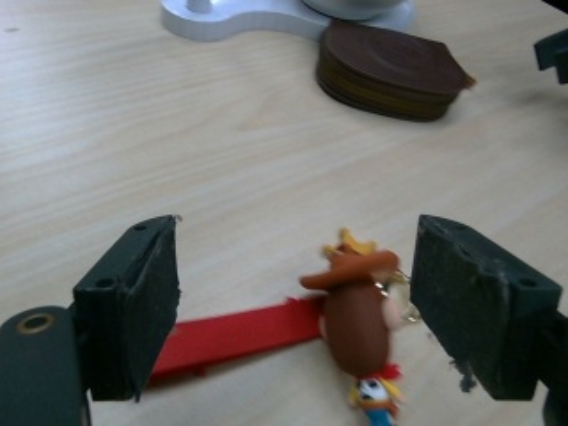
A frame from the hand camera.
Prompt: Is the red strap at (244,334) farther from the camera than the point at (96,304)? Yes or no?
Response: yes

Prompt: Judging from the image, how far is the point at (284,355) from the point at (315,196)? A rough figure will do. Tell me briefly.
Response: Just about 4 inches.

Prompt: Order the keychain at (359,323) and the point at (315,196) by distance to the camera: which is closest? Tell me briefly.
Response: Should be the keychain at (359,323).

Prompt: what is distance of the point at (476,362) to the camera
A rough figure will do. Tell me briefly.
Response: 3 inches, roughly.

